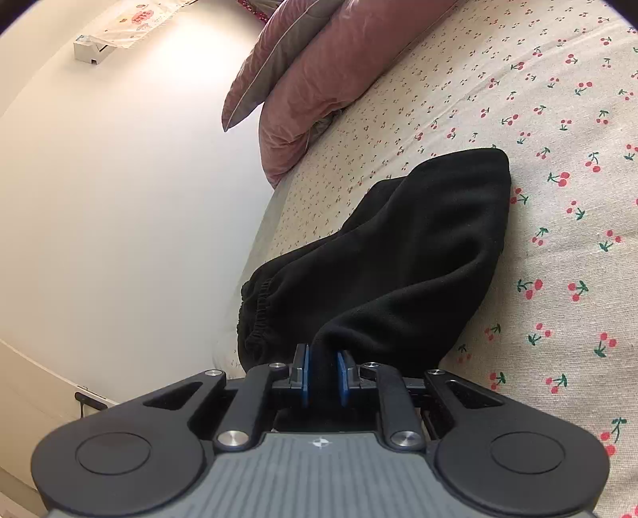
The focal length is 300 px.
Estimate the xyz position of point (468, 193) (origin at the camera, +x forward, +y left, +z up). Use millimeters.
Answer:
(145, -80, 49)

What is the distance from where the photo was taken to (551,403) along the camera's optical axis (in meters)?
0.105

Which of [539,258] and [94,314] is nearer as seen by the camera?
[539,258]

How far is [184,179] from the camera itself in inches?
55.44

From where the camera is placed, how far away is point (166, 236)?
52.74 inches

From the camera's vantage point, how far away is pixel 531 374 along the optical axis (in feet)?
0.394

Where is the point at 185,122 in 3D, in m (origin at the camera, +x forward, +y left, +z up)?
(1.415, 0.801, 0.926)

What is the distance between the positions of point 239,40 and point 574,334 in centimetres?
249.7

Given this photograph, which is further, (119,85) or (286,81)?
(119,85)

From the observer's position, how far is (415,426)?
0.061 meters

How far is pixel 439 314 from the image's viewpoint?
138 millimetres

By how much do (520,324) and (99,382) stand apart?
1558 millimetres

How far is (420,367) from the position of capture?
0.142 meters

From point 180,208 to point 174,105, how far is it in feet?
2.246

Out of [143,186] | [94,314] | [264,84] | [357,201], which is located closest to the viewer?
[357,201]

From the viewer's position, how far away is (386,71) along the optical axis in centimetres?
52.0

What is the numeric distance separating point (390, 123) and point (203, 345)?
130.9cm

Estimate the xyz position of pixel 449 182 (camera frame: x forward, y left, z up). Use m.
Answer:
(0.153, -0.073, 0.057)

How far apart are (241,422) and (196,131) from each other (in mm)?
1799

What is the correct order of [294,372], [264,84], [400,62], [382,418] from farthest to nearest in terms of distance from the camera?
1. [264,84]
2. [400,62]
3. [294,372]
4. [382,418]

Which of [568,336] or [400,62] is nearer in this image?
[568,336]

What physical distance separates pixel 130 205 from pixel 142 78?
887mm

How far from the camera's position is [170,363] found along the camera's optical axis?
1.267m
